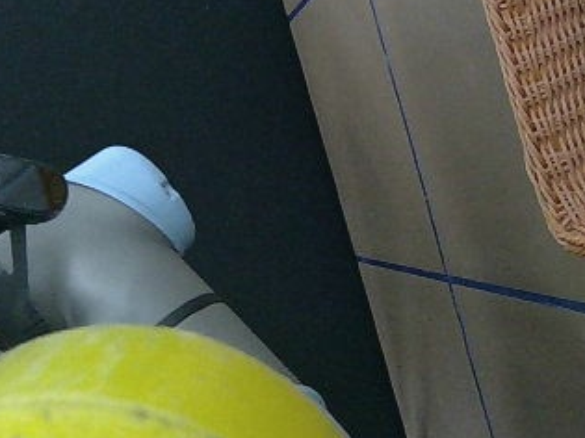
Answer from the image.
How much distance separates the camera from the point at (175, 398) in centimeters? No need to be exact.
11 cm
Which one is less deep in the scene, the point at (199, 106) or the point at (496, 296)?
the point at (496, 296)
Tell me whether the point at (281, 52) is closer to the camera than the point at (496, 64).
no
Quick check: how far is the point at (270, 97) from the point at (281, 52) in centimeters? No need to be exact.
7 cm
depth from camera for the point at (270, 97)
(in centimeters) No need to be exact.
135 cm
